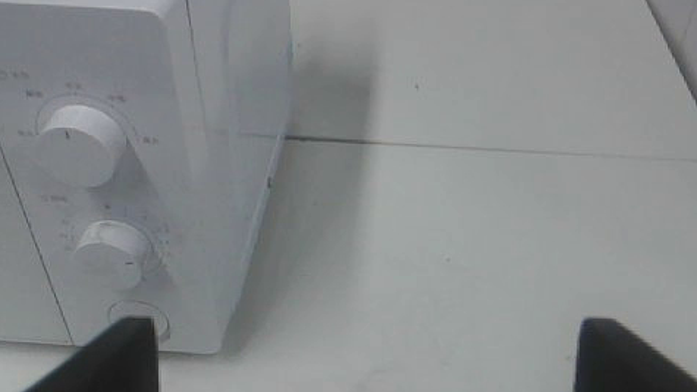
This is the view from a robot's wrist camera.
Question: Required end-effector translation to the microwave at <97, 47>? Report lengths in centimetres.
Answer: Move the gripper 11.4 cm left, 1.0 cm up and 22.1 cm forward.

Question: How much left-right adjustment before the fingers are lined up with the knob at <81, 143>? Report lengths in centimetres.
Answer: That's 12.7 cm left.

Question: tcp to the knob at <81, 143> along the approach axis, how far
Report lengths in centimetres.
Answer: That'd be 22.1 cm.

